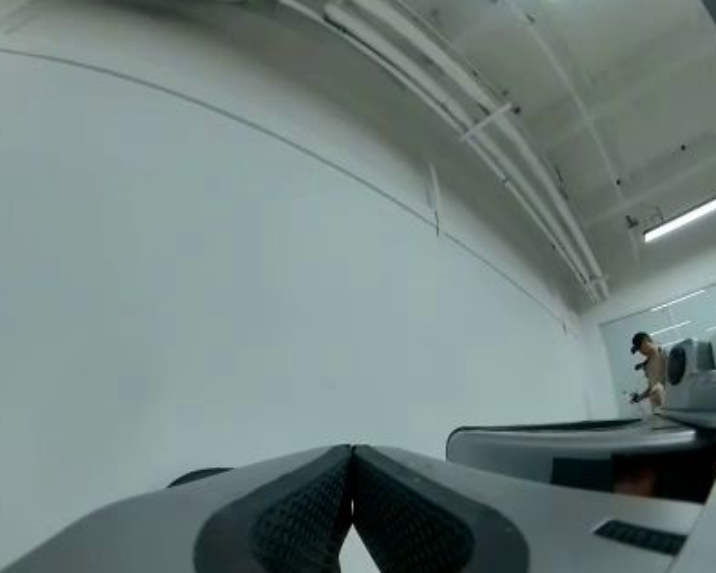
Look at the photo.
Depth to the point at column 165, row 379, please. Use a full sentence. The range from the camera to the point at column 165, row 379 is 19.8 inches.
For the point at column 151, row 225 and the point at column 363, row 271, which is farther from the camera? Use a full sentence. Measured from the camera, the farther of the point at column 151, row 225 and the point at column 363, row 271 is the point at column 363, row 271.
How far into the scene is the point at column 314, row 343, counting from the camera? Use a full sentence. The point at column 314, row 343 lies at roughly 30.2 inches from the camera.
I'm trying to tell which is farther from the camera, the point at column 421, row 218 or the point at column 263, row 378. Use a full sentence. Of the point at column 421, row 218 and the point at column 263, row 378, the one with the larger depth is the point at column 421, row 218.
From the camera, how far is the point at column 314, row 330? Use a full sentence. From the lens, the point at column 314, row 330 is about 30.8 inches away.
Estimate the real-world distance between the point at column 151, row 225 and the point at column 314, row 343. Use a full sentence. In the real scene, the point at column 151, row 225 and the point at column 314, row 343 are separated by 21.6 inches, point to point.
